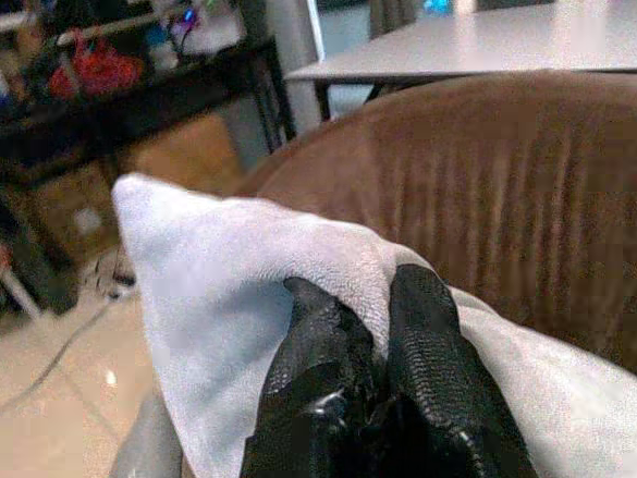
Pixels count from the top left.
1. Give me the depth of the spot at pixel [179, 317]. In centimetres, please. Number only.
12.4
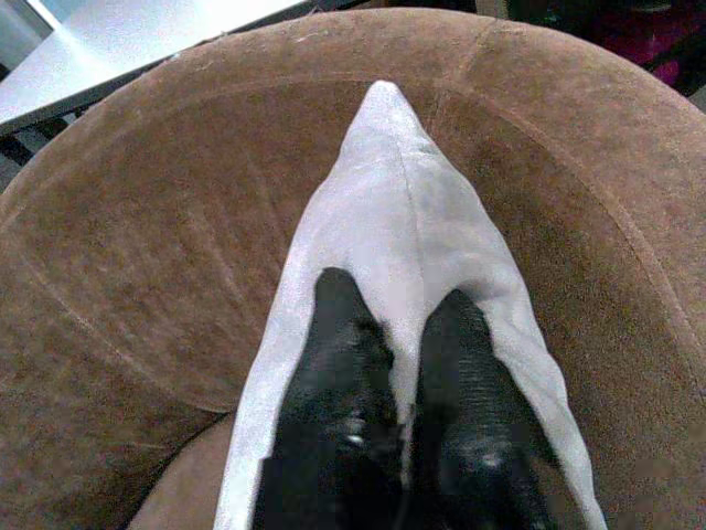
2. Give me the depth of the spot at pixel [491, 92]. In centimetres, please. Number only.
26.9
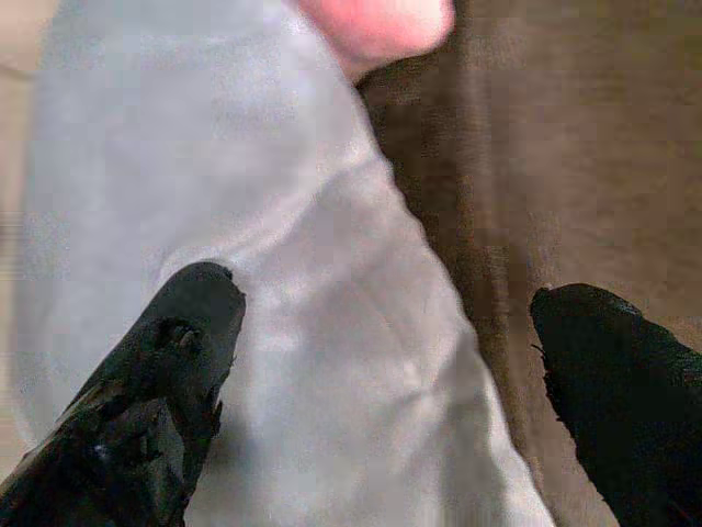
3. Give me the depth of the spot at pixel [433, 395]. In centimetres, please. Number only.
10.1
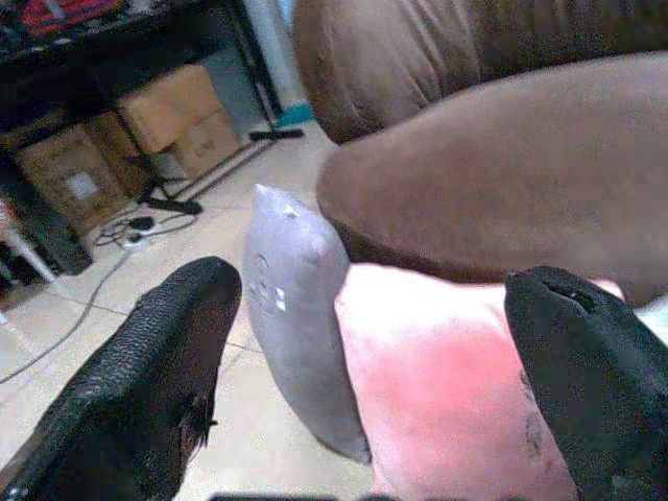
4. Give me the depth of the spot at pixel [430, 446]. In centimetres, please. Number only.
42.9
